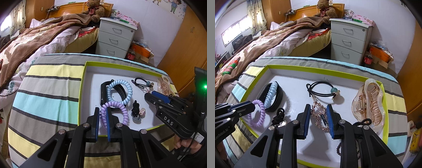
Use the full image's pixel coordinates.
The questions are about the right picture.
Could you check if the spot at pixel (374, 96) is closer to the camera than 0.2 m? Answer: Yes.
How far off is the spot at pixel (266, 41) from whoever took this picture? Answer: Depth: 0.669 m.
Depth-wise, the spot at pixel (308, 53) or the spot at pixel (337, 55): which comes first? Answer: The spot at pixel (308, 53) is nearer the lens.
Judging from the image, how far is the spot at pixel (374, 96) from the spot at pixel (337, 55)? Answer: It's about 0.898 m.
